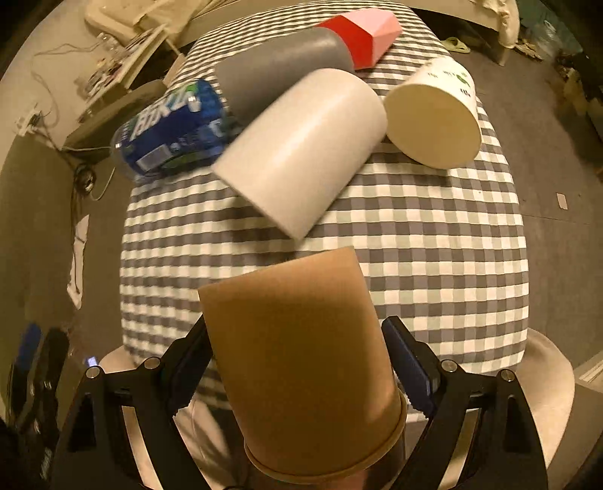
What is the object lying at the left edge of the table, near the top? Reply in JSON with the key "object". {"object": "drink can"}
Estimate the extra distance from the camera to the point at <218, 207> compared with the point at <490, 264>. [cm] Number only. 5.4
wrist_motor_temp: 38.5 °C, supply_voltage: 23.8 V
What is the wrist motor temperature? 38.5 °C
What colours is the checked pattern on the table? The checked pattern is grey and white.
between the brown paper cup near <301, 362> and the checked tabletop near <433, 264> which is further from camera checked tabletop
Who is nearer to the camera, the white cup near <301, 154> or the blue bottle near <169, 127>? white cup
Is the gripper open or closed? Open, around a brown cup
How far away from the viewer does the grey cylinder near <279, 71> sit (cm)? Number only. 12.8
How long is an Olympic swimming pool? 50 metres
